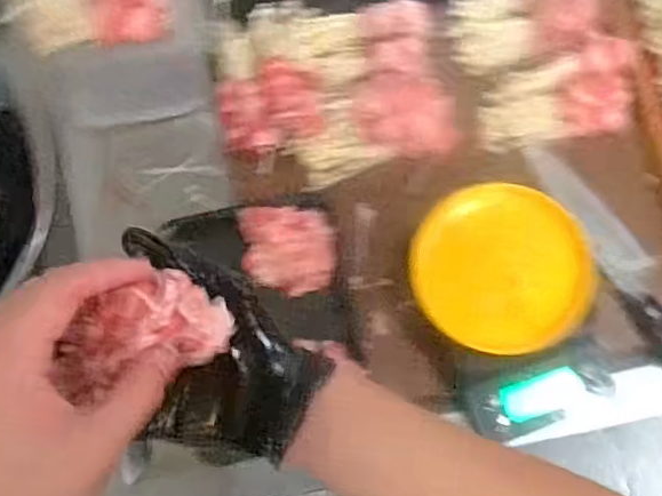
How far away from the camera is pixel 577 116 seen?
64.2 centimetres

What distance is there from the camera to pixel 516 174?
654 mm

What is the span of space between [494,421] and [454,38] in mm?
366

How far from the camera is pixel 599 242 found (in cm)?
65.6

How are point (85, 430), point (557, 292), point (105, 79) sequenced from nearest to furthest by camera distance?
point (85, 430), point (557, 292), point (105, 79)

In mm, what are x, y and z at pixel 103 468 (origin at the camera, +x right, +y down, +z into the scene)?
(-100, 97, 279)

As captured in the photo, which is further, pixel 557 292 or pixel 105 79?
pixel 105 79

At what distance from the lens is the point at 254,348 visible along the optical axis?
34.8 cm

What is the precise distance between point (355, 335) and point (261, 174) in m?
0.173

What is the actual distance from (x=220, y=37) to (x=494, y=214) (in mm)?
318

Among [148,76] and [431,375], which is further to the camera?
[148,76]

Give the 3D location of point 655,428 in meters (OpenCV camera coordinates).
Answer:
(0.684, 0.385, 1.379)

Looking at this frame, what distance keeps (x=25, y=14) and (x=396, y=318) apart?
1.403 ft

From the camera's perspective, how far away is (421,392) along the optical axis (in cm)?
57.6

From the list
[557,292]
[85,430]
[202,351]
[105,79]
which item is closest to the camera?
[85,430]

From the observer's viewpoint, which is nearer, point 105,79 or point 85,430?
point 85,430

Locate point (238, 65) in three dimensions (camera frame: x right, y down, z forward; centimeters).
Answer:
(-8.7, -16.1, 67.0)

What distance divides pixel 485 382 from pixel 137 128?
1.285ft

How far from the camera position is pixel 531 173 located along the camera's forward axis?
0.654m

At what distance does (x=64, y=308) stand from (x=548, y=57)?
514 mm

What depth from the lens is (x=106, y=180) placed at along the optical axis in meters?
0.634

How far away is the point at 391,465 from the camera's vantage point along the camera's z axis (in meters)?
0.394

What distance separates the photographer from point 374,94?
0.628 meters
